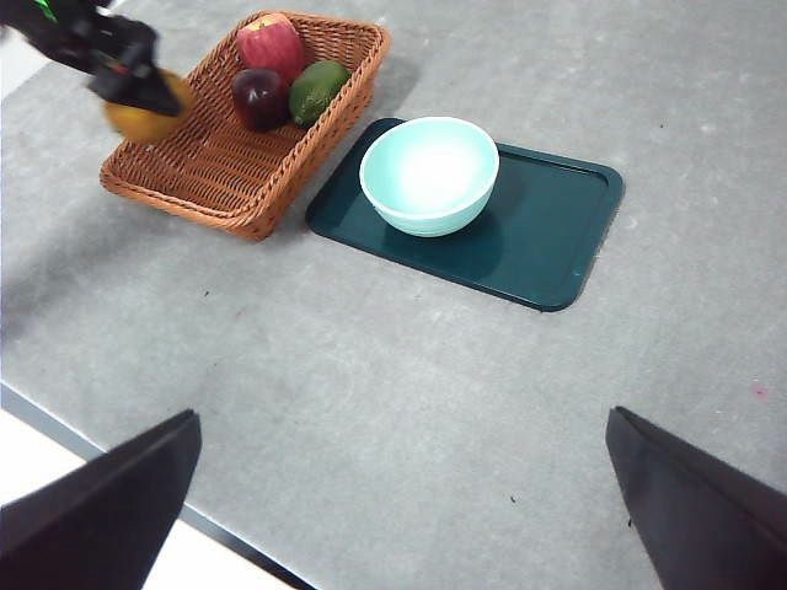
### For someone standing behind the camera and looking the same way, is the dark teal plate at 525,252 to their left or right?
right

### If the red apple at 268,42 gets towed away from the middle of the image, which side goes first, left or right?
left

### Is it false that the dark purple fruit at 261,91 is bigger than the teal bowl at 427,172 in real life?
yes

